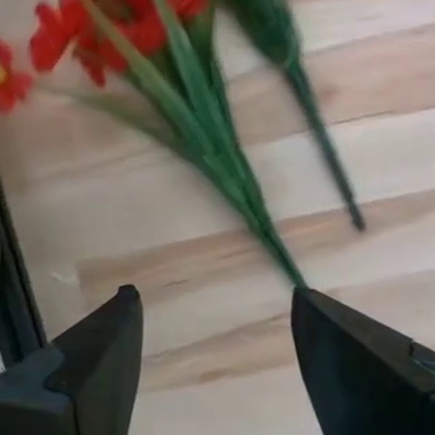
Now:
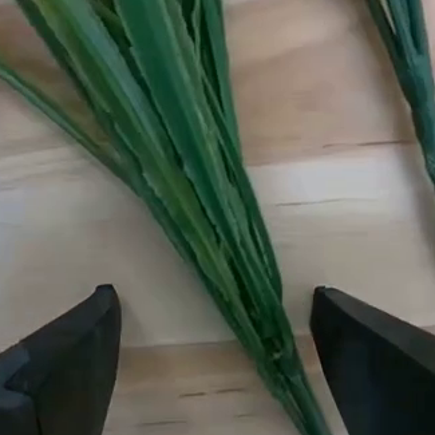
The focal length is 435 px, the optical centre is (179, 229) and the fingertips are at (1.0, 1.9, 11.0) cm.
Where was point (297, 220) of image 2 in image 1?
[267, 168]
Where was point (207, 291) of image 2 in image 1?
[231, 204]
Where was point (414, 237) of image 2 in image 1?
[317, 169]
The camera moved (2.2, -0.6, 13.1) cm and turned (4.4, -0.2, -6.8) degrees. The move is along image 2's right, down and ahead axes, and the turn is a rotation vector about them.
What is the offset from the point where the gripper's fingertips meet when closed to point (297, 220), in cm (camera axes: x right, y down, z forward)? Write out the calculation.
Match in image 1: (267, 168)
Lens distortion: small
With the camera's turn undone = (267, 168) rotated by (-4.4, 0.2, 6.8) degrees = (273, 212)
Disparity in x = 273 - 297 = -24 px
Pixels from centre = 273 - 179 = 94 px
Depth = (focal length * move right - pixels from centre * move ahead) / disparity = (435 * 2.2 - 94 * 13.1) / (-24) = (957 - 1231.4) / (-24) = -274.4 / (-24) = 11.4 cm
Right of the camera = (x - centre x) * depth / focal length = (297 - 179) * 11.4 / 435 = 3.1 cm
Down from the camera = (y - centre y) * depth / focal length = (220 - 229) * 11.4 / 435 = -0.2 cm
Offset = (right, down, depth) - fingertips = (3.1, -0.2, 11.4) - (1.0, 1.9, 11.0) = (2.1, -2.1, 0.4) cm
Between the fingers? no
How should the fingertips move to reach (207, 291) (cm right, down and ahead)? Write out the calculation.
Match in image 1: (231, 204)
Lens distortion: small
With the camera's turn undone = (231, 204) rotated by (-4.4, 0.2, 6.8) degrees = (233, 244)
Disparity in y = 244 - 291 = -47 px
Pixels from centre = 244 - 229 = 15 px
Depth = (focal length * move down - pixels from centre * move ahead) / disparity = (435 * (-0.6) - 15 * 13.1) / (-47) = (-261 - 196.5) / (-47) = -457.5 / (-47) = 9.7 cm
Right of the camera = (x - centre x) * depth / focal length = (207 - 179) * 9.7 / 435 = 0.6 cm
Down from the camera = (y - centre y) * depth / focal length = (291 - 229) * 9.7 / 435 = 1.4 cm
Offset = (right, down, depth) - fingertips = (0.6, 1.4, 9.7) - (1.0, 1.9, 11.0) = (-0.4, -0.5, -1.3) cm
Between the fingers? yes
